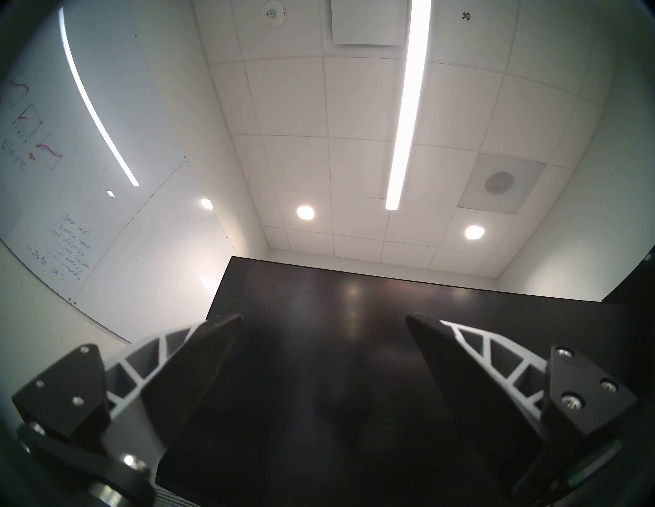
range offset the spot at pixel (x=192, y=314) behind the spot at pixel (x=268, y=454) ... 1.7 m
